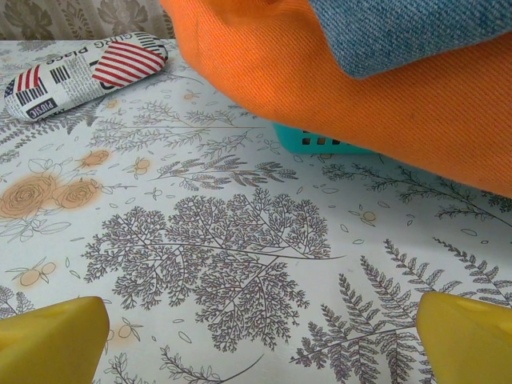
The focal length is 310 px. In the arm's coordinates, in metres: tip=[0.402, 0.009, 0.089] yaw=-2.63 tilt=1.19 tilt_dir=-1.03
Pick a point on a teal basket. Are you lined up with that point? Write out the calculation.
Teal basket: at (316, 142)
Spot straight below the gripper: (272, 372)
Offset right in the image ≈ 0.039 m
Offset up in the image ≈ 0.142 m
Image right, in the arm's axes = (cos(yaw), sin(yaw)) = (cos(-2.63), sin(-2.63)) = (-0.872, -0.490)
Image up, in the arm's axes = (-sin(yaw), cos(yaw)) = (0.490, -0.872)
Move = offset right × image right + offset up × image up = 0.039 × (-0.872, -0.490) + 0.142 × (0.490, -0.872) = (0.036, -0.143) m
Target = tip + move = (0.402, 0.009) + (0.036, -0.143) = (0.438, -0.134) m
Distance to move = √(0.036² + (-0.143)²) = 0.147 m
Lined up (within 0.02 m)? 0.147 ≥ 0.02, so no
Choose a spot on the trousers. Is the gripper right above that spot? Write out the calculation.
Trousers: at (400, 28)
Spot straight below the gripper: (272, 372)
Offset right in the image ≈ 0.043 m
Offset up in the image ≈ 0.052 m
Image right, in the arm's axes = (cos(yaw), sin(yaw)) = (cos(-2.63), sin(-2.63)) = (-0.872, -0.490)
Image up, in the arm's axes = (-sin(yaw), cos(yaw)) = (0.490, -0.872)
Move = offset right × image right + offset up × image up = 0.043 × (-0.872, -0.490) + 0.052 × (0.490, -0.872) = (-0.012, -0.066) m
Target = tip + move = (0.402, 0.009) + (-0.012, -0.066) = (0.390, -0.057) m
Distance to move = √((-0.012)² + (-0.066)²) = 0.067 m
Lined up (within 0.02 m)? 0.067 ≥ 0.02, so no
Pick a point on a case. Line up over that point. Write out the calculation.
Case: at (84, 72)
Spot straight below the gripper: (272, 372)
Offset right in the image ≈ -0.170 m
Offset up in the image ≈ 0.256 m
Image right, in the arm's axes = (cos(yaw), sin(yaw)) = (cos(-2.63), sin(-2.63)) = (-0.872, -0.490)
Image up, in the arm's axes = (-sin(yaw), cos(yaw)) = (0.490, -0.872)
Move = offset right × image right + offset up × image up = -0.170 × (-0.872, -0.490) + 0.256 × (0.490, -0.872) = (0.274, -0.140) m
Target = tip + move = (0.402, 0.009) + (0.274, -0.140) = (0.676, -0.131) m
Distance to move = √(0.274² + (-0.140)²) = 0.308 m
Already lined up (within 0.02 m)? 0.308 ≥ 0.02, so no
